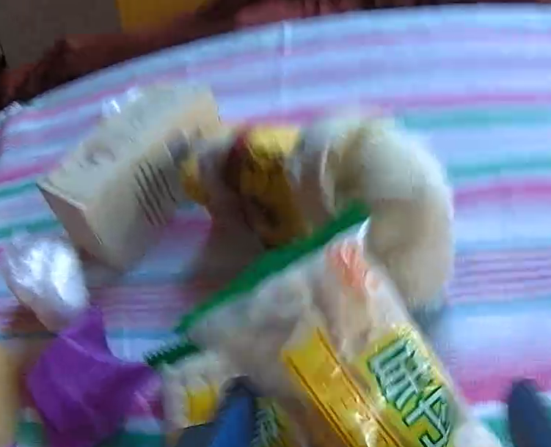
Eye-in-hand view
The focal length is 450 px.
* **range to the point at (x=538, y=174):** 20.4 cm
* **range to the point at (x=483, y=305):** 16.6 cm
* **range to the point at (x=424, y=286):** 15.5 cm
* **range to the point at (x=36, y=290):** 18.5 cm
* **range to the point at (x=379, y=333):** 11.0 cm
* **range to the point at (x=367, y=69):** 30.4 cm
